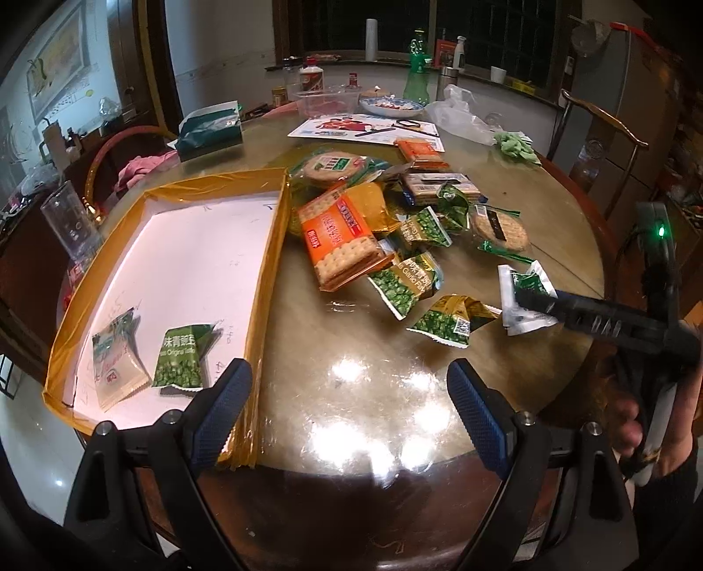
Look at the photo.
1. For this image, determine the depth of the point at x=563, y=348. I need it in cm.
22.6
2. Let me know how far beyond the point at x=501, y=247 the point at x=452, y=143 sits along the viewing direction. I need it in cm.
25.9
3. Would the point at x=574, y=323 be more than 20 centimeters from the camera in this shot? Reply YES or NO.
NO.
